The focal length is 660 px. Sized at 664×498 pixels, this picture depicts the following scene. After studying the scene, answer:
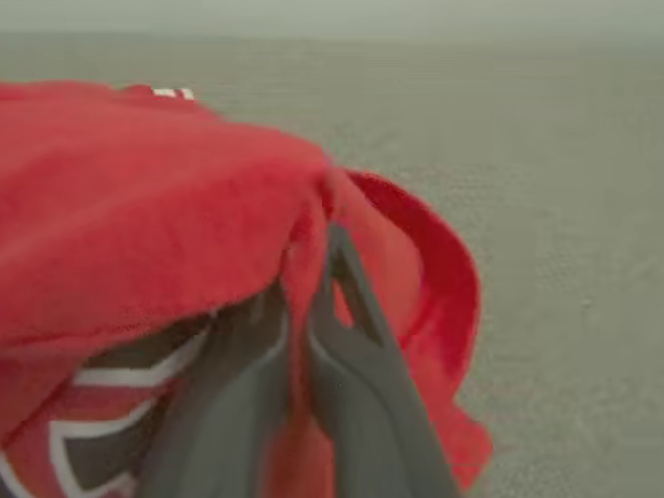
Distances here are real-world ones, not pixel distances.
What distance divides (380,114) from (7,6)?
277 millimetres

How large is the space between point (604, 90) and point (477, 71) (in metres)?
0.081

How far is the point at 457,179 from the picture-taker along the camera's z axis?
10.21 inches

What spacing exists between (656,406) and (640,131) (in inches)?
6.74

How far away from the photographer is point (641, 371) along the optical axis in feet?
0.730

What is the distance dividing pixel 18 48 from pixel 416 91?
17.3cm

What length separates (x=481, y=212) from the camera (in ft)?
0.819

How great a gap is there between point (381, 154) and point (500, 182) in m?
0.052

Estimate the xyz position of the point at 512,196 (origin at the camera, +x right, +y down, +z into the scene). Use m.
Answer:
(0.072, -0.021, 0.262)

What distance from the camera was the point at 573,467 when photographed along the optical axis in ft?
0.629

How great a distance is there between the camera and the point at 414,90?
0.298 meters

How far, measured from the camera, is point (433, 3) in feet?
1.582

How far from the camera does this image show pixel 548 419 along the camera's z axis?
0.200 meters

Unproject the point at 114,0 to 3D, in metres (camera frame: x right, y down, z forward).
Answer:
(-0.143, -0.163, 0.416)

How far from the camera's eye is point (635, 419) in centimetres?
21.0

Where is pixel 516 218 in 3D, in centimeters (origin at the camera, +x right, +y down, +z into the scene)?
(7.1, -1.2, 25.3)

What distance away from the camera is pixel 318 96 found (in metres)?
0.275
